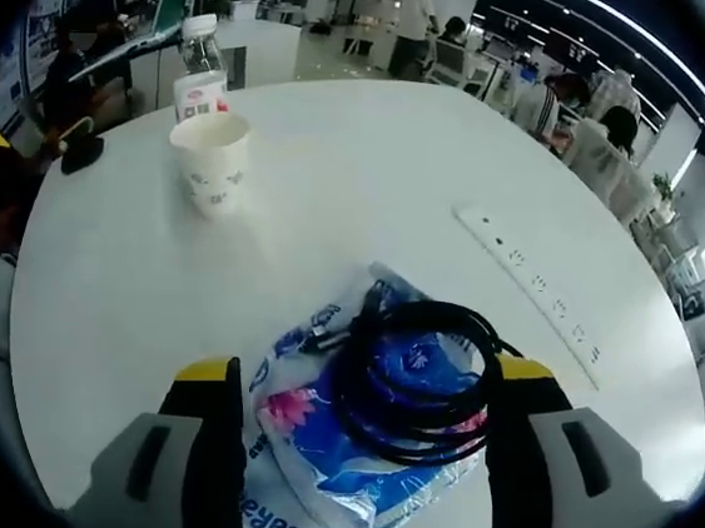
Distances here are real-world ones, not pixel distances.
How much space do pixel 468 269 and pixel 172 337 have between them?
268mm

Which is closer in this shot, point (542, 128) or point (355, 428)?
point (355, 428)

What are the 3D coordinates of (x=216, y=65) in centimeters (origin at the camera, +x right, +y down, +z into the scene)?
(-12.5, -17.3, 16.2)

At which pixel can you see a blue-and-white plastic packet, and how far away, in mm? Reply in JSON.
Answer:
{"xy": [322, 471], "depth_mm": 101}

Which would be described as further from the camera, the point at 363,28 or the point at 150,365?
the point at 363,28

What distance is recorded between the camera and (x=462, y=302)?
0.221 meters

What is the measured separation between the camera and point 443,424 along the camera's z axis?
0.373 ft

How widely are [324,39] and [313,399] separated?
5908 millimetres

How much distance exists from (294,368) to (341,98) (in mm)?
484

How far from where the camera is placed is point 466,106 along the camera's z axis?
0.597 m

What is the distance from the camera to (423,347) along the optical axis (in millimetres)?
153

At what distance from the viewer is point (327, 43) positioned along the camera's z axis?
3762 millimetres

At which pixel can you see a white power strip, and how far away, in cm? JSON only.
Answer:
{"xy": [535, 287], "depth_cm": 24.8}

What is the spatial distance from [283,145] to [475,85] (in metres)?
2.670

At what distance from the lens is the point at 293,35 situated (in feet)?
4.074

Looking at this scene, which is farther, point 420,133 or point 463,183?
point 420,133

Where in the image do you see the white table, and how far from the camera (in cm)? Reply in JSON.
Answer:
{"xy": [334, 189], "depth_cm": 27.7}

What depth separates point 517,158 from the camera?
1.505ft

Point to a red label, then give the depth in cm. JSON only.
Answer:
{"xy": [198, 93], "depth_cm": 16.2}

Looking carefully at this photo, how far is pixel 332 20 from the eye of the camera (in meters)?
3.579

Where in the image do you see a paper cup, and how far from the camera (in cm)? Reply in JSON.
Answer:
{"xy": [213, 162], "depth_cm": 16.5}

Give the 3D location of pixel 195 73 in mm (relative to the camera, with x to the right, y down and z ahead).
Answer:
(-141, -163, 156)
